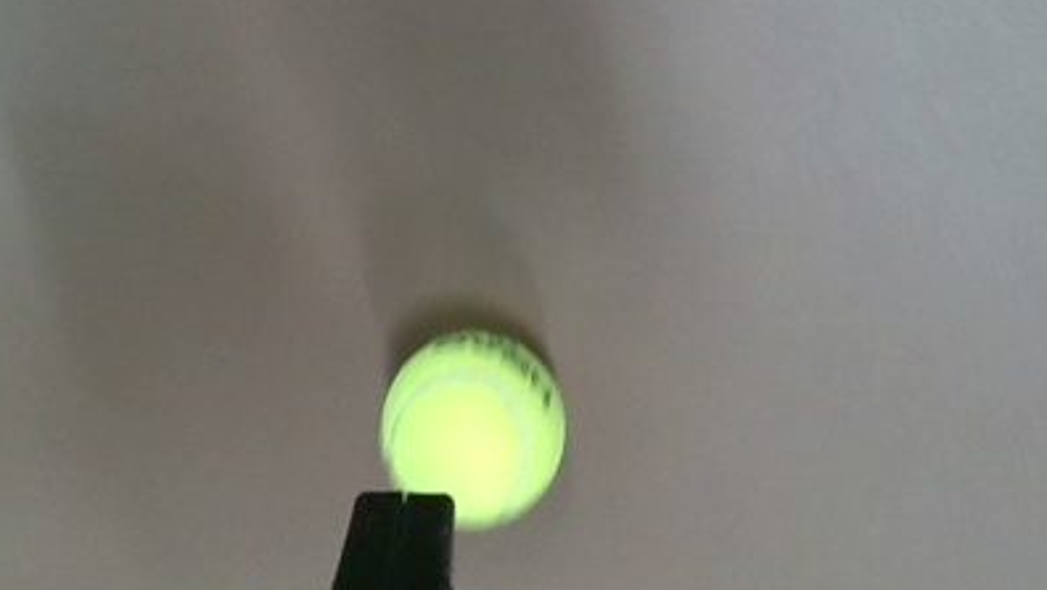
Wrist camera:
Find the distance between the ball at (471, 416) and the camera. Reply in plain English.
The ball at (471, 416) is at a depth of 0.339 m.
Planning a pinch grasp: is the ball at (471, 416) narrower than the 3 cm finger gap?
no
